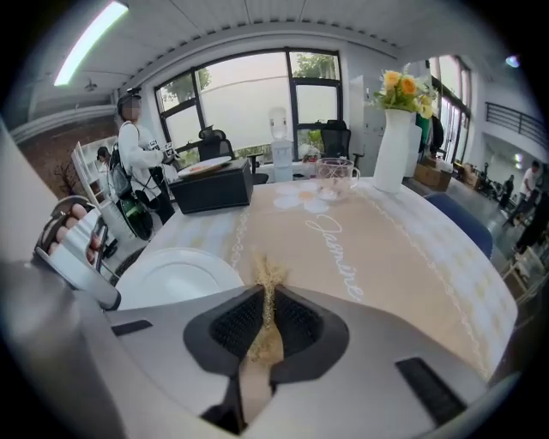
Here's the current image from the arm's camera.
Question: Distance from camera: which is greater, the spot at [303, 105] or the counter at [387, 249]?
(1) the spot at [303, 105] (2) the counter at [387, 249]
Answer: 1

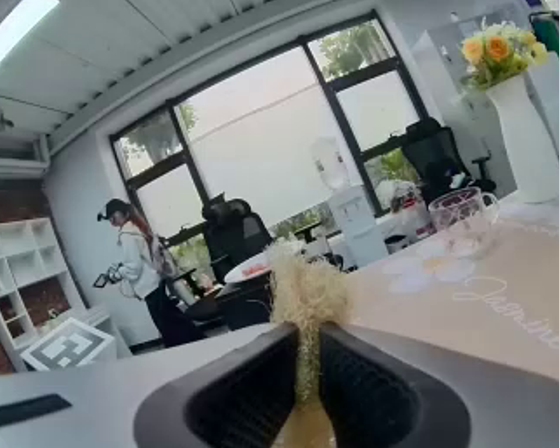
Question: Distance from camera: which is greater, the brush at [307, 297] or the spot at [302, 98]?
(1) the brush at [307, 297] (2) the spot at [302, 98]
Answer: 2

